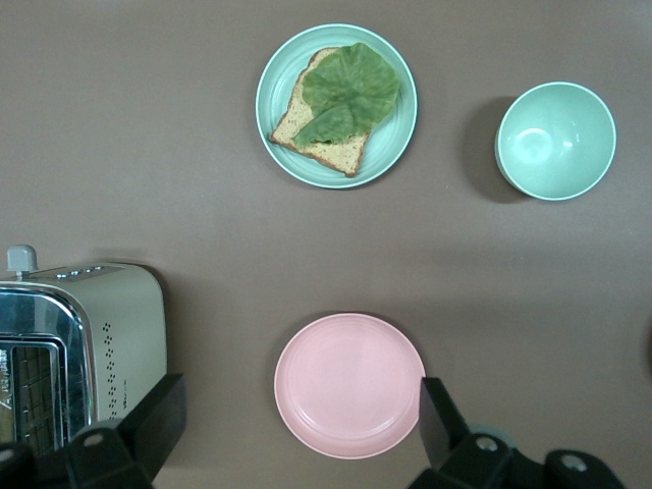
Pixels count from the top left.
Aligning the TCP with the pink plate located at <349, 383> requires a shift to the right.
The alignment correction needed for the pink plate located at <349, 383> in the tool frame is 3.8 cm right and 15.4 cm down.
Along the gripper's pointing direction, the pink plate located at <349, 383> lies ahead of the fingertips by 36.3 cm.
